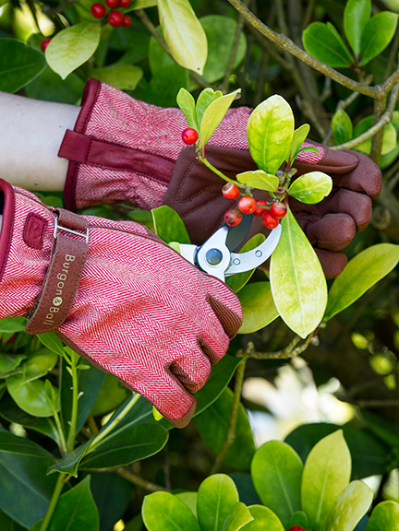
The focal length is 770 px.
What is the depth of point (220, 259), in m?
0.537
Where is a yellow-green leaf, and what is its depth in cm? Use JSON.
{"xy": [297, 279], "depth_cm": 49.3}
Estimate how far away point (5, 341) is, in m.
0.618
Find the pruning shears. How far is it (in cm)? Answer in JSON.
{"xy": [225, 247], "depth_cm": 53.8}
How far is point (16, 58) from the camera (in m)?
0.645
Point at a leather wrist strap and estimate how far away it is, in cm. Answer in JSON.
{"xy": [61, 273], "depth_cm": 48.4}
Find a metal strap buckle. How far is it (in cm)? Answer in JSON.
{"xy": [69, 230], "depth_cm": 50.0}
